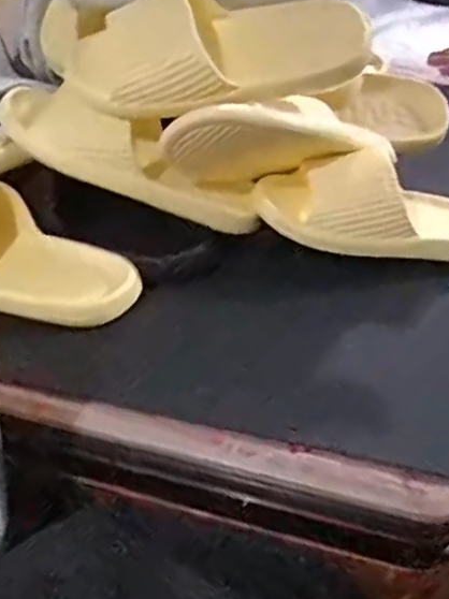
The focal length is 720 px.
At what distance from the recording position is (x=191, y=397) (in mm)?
659

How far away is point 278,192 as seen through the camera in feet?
2.034

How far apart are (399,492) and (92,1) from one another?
47.5cm

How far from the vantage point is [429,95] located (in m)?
0.722

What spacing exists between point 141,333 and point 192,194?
0.129m

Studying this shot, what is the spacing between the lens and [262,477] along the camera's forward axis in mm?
459

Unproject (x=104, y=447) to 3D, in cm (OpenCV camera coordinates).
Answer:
(-8.4, 10.4, 51.2)

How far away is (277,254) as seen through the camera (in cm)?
61.6

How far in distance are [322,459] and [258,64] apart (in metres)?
0.338

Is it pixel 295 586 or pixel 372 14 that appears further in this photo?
pixel 372 14

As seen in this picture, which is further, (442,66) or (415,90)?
(442,66)

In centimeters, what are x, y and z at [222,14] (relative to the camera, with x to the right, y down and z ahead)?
(-0.1, -23.4, 58.6)

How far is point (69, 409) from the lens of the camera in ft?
1.639

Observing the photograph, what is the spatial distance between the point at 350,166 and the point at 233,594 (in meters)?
0.345

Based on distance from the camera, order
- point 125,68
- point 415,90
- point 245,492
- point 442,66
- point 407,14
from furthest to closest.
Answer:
point 407,14
point 442,66
point 415,90
point 125,68
point 245,492

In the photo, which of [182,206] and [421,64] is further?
[421,64]

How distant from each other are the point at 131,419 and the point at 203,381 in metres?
0.171

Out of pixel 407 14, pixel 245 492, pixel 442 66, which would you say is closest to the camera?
pixel 245 492

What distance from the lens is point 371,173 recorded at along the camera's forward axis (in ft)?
1.960

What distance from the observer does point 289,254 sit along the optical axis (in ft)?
2.019

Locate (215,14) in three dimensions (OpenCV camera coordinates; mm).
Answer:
(-8, -235, 589)

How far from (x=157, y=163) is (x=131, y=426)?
0.757 ft

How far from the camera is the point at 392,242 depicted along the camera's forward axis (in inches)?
23.92
